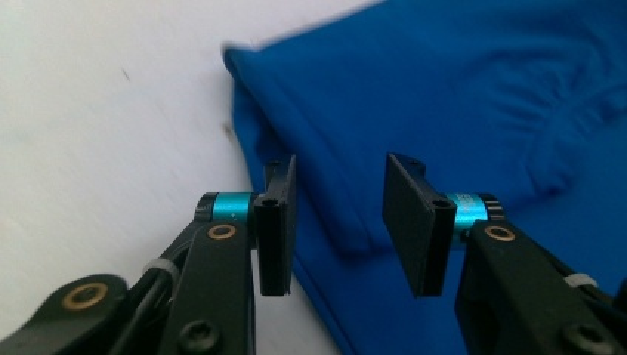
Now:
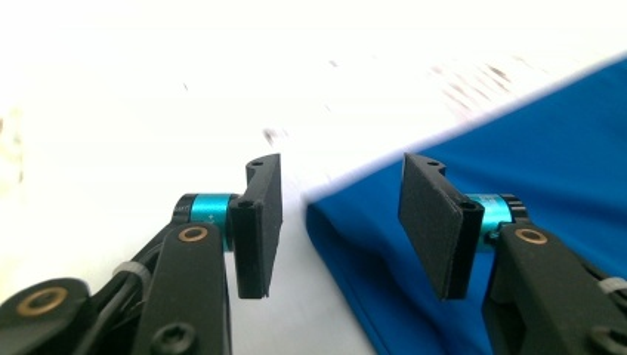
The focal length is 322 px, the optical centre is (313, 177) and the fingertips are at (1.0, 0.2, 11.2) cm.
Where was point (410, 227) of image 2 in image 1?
[391, 225]
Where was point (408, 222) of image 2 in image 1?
[390, 220]
